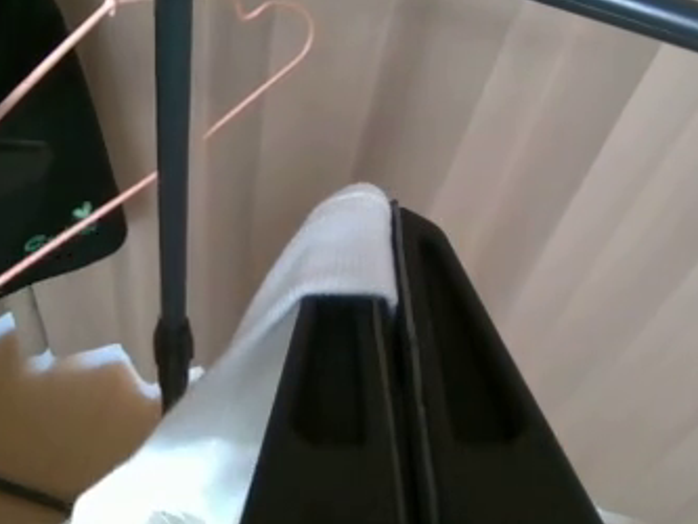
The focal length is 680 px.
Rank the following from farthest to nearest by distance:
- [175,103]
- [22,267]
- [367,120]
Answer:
[367,120] → [22,267] → [175,103]

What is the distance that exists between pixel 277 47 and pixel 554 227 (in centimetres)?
41.6

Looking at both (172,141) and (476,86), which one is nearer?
(172,141)

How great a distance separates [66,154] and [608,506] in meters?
1.268

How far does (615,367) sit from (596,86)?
0.526 metres

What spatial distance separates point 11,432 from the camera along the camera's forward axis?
1296 mm

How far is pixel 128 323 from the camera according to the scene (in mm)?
1296

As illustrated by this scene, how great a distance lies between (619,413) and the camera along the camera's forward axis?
1173mm

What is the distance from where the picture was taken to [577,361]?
109.2 cm

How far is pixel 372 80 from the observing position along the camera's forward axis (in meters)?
0.804

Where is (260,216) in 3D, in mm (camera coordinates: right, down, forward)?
(-134, -68, 1032)

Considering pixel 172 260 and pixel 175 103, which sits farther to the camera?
pixel 172 260

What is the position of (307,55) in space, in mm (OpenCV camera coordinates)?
(-49, -239, 788)

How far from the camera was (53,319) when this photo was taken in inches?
49.15

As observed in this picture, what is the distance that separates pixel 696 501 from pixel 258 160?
1.063 metres

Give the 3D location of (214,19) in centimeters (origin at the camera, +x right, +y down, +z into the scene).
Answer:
(-15.9, -28.7, 80.0)

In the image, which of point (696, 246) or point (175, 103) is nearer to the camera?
point (175, 103)

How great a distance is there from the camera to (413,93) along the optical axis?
0.804 metres

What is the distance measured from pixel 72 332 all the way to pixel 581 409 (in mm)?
950

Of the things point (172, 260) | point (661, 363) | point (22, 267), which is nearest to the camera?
point (172, 260)

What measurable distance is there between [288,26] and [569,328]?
1.983 ft

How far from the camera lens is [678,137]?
0.742m

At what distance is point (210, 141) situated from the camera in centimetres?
94.5
